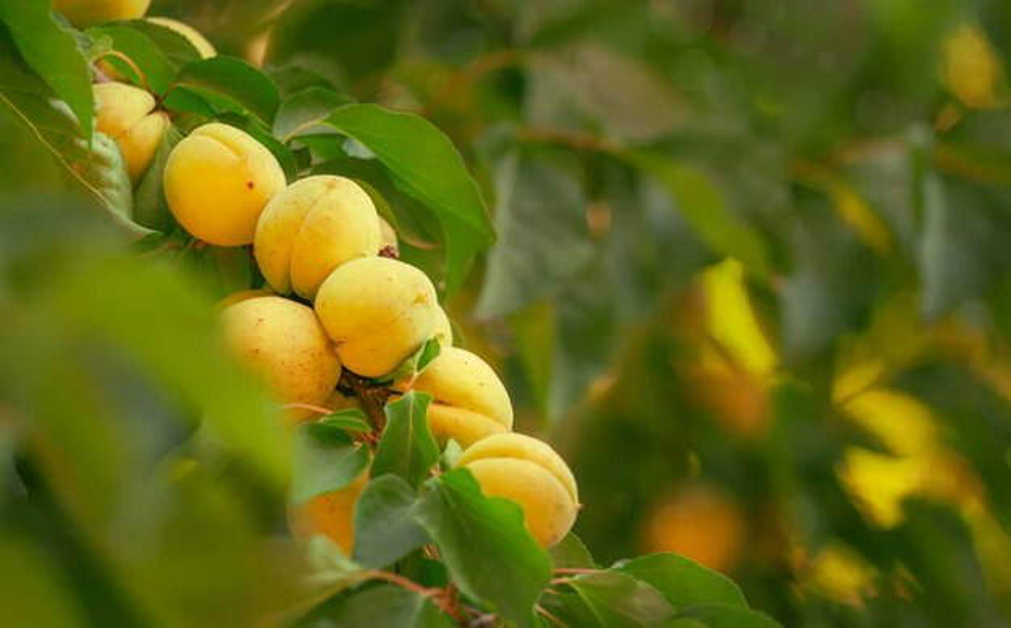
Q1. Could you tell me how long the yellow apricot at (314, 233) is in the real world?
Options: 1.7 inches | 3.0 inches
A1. 1.7 inches

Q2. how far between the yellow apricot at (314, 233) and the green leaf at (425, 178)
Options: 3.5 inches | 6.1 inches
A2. 3.5 inches

